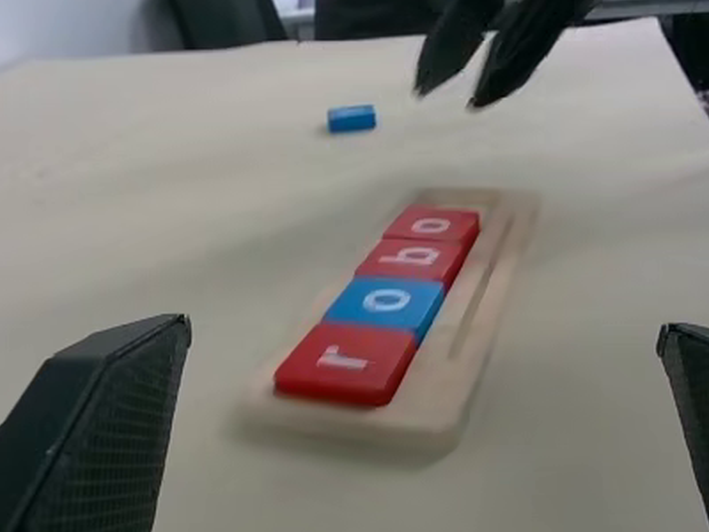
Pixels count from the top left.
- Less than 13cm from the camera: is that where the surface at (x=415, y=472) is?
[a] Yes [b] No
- b
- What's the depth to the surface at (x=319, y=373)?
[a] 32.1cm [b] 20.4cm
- b
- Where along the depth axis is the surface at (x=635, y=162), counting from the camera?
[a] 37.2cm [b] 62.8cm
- a
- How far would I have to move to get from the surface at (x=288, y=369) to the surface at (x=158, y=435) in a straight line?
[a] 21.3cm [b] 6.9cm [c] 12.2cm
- c
